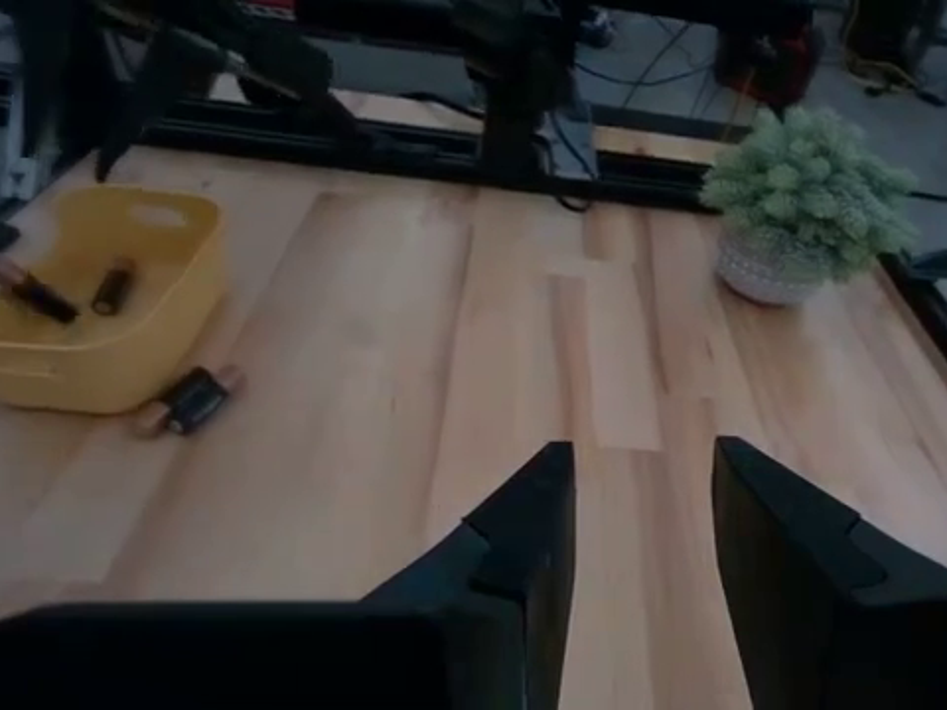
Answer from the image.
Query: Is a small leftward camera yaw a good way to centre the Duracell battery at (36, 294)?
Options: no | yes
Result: yes
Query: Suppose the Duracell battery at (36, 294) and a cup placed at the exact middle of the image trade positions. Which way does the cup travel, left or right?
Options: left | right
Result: left
